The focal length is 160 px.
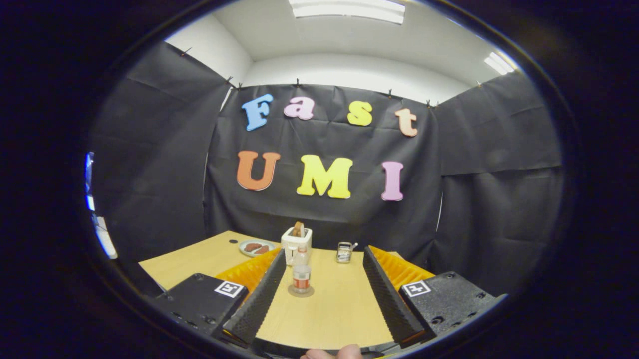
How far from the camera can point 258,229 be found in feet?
3.22

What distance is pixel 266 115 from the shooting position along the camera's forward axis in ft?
3.68

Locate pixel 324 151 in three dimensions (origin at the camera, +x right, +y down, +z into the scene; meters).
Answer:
(0.002, -0.264, 1.068)

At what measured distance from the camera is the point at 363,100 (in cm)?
113.0

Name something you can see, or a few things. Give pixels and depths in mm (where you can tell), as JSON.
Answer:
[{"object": "wooden table", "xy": [329, 309]}, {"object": "small clear cup", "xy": [344, 252]}, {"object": "small clear bottle", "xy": [301, 273]}, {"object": "plate", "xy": [256, 247], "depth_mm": 757}, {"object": "white toaster", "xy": [296, 239], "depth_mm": 648}]

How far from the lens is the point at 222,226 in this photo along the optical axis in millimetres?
1013

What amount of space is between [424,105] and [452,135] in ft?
1.47

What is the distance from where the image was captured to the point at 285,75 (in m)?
1.23

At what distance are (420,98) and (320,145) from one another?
1158mm

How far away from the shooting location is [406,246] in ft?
3.19

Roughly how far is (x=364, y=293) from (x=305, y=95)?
149.6cm

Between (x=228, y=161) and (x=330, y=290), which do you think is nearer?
(x=330, y=290)

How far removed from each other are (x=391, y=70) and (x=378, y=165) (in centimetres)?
135.6

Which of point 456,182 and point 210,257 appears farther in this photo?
point 456,182

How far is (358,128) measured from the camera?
1.09 metres

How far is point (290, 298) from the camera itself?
16.46 inches

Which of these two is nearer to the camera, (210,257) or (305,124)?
(210,257)

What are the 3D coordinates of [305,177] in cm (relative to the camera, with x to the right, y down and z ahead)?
(-12.2, -6.3, 103.6)
